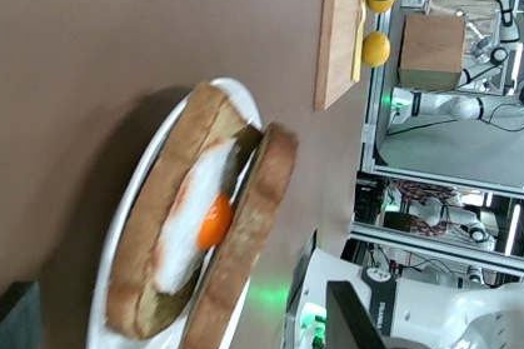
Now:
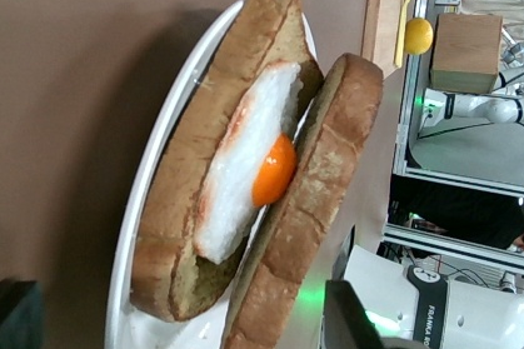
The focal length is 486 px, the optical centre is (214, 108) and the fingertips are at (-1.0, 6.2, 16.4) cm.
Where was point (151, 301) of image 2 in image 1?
[120, 328]
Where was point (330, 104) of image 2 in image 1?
[255, 173]
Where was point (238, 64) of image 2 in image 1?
[183, 149]
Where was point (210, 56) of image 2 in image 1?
[161, 145]
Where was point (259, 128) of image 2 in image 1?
[200, 195]
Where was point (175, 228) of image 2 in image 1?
[137, 274]
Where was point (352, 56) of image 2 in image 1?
[275, 131]
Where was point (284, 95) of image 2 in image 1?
[221, 164]
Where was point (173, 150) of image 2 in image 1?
[135, 215]
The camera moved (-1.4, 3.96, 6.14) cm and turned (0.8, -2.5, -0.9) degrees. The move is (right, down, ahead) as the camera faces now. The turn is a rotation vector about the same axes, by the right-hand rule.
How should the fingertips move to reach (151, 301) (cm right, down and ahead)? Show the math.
In image 1: (120, 328)
Lens distortion: small
Without the rotation = (120, 328) rotated by (-0.8, 2.5, 0.9) degrees = (138, 333)
Disparity in y = 333 - 301 = 32 px
Pixels from centre = 333 - 108 = 225 px
Depth = (focal length * move down - pixels from centre * move ahead) / disparity = (486 * 3.96 - 225 * 6.14) / 32 = (1924.56 - 1381.5) / 32 = 543.06 / 32 = 17.0 cm
Right of the camera = (x - centre x) * depth / focal length = (151 - 214) * 17.0 / 486 = -2.2 cm
Down from the camera = (y - centre y) * depth / focal length = (301 - 108) * 17.0 / 486 = 6.8 cm
From the fingertips = (right, down, depth) - fingertips = (-2.2, 6.8, 17.0) - (-1.0, 6.2, 16.4) = (-1.2, 0.6, 0.6) cm
Between the fingers? yes
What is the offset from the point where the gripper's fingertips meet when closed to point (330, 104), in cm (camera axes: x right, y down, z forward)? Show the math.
In image 1: (255, 173)
Lens distortion: small
Without the rotation = (255, 173) rotated by (-0.8, 2.5, 0.9) degrees = (275, 181)
Disparity in y = 181 - 104 = 77 px
Pixels from centre = 181 - 108 = 73 px
Depth = (focal length * move down - pixels from centre * move ahead) / disparity = (486 * 3.96 - 73 * 6.14) / 77 = (1924.56 - 448.22) / 77 = 1476.34 / 77 = 19.2 cm
Right of the camera = (x - centre x) * depth / focal length = (330 - 214) * 19.2 / 486 = 4.6 cm
Down from the camera = (y - centre y) * depth / focal length = (104 - 108) * 19.2 / 486 = -0.2 cm
From the fingertips = (right, down, depth) - fingertips = (4.6, -0.2, 19.2) - (-1.0, 6.2, 16.4) = (5.6, -6.4, 2.8) cm
Between the fingers? no
